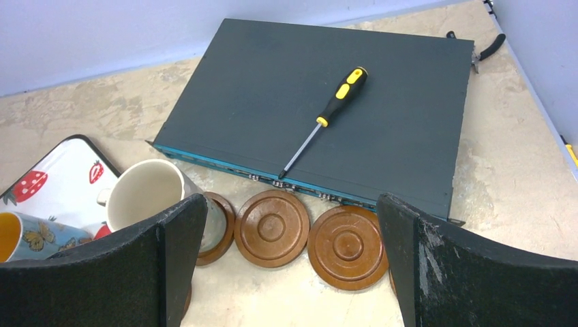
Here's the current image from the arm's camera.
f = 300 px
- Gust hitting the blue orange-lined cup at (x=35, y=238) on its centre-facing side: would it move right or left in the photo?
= left
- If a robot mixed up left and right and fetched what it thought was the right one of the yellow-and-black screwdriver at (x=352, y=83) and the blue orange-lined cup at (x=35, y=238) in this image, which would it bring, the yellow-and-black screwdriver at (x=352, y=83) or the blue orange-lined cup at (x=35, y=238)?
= the blue orange-lined cup
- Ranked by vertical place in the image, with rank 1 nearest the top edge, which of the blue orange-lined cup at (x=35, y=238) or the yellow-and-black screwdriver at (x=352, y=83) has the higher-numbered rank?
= the blue orange-lined cup
